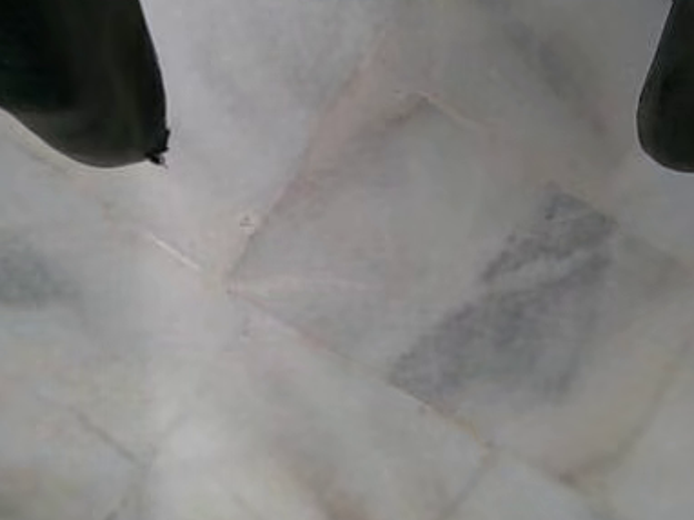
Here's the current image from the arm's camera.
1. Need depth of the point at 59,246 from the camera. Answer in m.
0.655 m
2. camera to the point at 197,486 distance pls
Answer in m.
0.705 m
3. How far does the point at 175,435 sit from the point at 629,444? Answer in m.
0.436 m
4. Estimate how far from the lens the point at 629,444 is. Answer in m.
0.706 m
